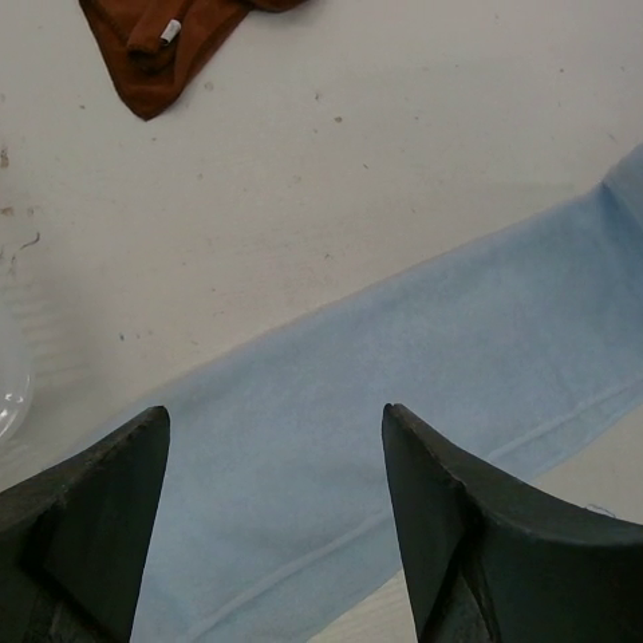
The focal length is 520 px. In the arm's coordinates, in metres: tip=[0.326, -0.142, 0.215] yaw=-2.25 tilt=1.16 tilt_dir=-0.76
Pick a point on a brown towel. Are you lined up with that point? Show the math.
Brown towel: pixel (156, 43)
Going straight down, the gripper lands at: (232, 457)
Offset right in the image ~ -0.072 m
Offset up in the image ~ 0.296 m
Image right, in the arm's axes = (cos(yaw), sin(yaw)) = (cos(-2.25), sin(-2.25)) = (-0.628, -0.778)
Image up, in the arm's axes = (-sin(yaw), cos(yaw)) = (0.778, -0.628)
Move = offset right * image right + offset up * image up = -0.072 * (-0.628, -0.778) + 0.296 * (0.778, -0.628) = (0.276, -0.130) m
Target = tip + move = (0.326, -0.142) + (0.276, -0.130) = (0.602, -0.272) m
Length of the move = sqrt(0.276**2 + (-0.130)**2) = 0.305 m
Lined up (within 0.02 m)? 0.305 >= 0.02, so no
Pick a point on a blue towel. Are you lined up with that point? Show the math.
Blue towel: pixel (521, 340)
Going straight down, the gripper lands at: (232, 457)
Offset right in the image ~ 0.222 m
Offset up in the image ~ 0.092 m
Image right, in the arm's axes = (cos(yaw), sin(yaw)) = (cos(-2.25), sin(-2.25)) = (-0.628, -0.778)
Image up, in the arm's axes = (-sin(yaw), cos(yaw)) = (0.778, -0.628)
Move = offset right * image right + offset up * image up = 0.222 * (-0.628, -0.778) + 0.092 * (0.778, -0.628) = (-0.068, -0.230) m
Target = tip + move = (0.326, -0.142) + (-0.068, -0.230) = (0.258, -0.372) m
Length of the move = sqrt((-0.068)**2 + (-0.230)**2) = 0.240 m
Lined up (within 0.02 m)? 0.240 >= 0.02, so no
